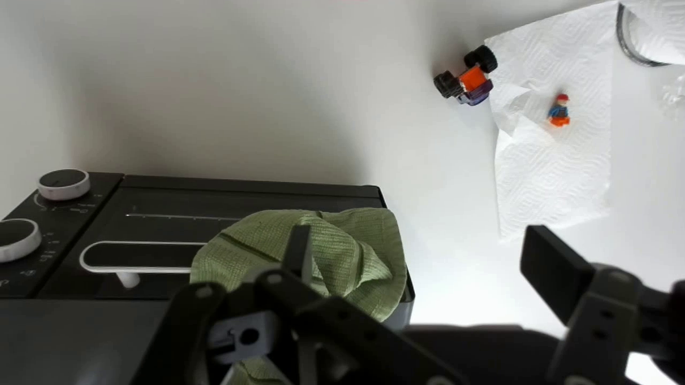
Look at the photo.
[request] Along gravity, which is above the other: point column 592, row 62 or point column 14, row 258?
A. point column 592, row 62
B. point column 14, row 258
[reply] B
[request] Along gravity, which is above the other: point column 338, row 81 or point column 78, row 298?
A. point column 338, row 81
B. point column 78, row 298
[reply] B
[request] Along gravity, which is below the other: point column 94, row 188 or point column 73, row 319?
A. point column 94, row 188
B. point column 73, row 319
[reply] A
